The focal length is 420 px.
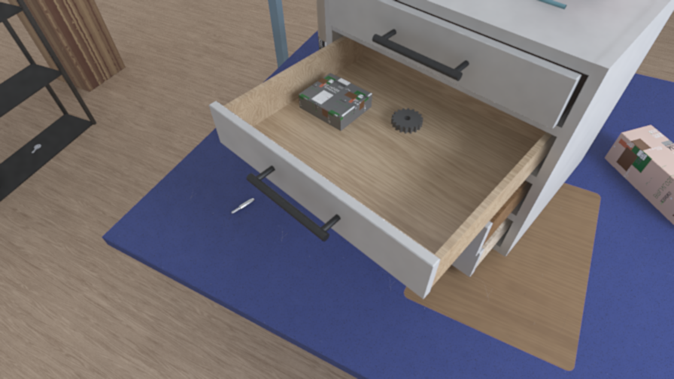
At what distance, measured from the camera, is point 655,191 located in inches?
29.63

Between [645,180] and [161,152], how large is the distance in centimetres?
170.7

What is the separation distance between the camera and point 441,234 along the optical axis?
503mm

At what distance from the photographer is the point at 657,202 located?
0.76 m

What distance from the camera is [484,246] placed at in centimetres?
63.0

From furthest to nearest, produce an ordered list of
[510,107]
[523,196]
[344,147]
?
[523,196] > [344,147] > [510,107]

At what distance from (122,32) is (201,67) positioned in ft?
2.19

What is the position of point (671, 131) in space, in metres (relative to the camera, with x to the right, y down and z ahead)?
(0.711, -0.122, 0.888)

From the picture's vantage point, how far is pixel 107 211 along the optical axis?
1618 mm

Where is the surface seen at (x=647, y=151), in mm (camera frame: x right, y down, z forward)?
(562, -69, 757)

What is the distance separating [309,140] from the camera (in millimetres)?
614

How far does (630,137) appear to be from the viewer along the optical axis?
0.78m

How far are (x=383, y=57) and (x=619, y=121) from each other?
577mm

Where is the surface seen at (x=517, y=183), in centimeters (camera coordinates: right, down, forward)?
(22.9, -0.8, 52.9)

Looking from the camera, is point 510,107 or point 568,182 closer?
point 510,107

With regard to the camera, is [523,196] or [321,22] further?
[321,22]

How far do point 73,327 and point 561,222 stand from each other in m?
1.41

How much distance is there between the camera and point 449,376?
58.1cm

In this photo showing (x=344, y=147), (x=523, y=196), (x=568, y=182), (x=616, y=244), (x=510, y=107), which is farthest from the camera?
(x=568, y=182)

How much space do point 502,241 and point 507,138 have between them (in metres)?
0.19

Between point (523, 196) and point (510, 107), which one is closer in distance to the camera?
point (510, 107)

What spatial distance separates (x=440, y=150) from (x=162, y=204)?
52.2 cm

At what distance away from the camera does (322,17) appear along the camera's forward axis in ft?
2.69
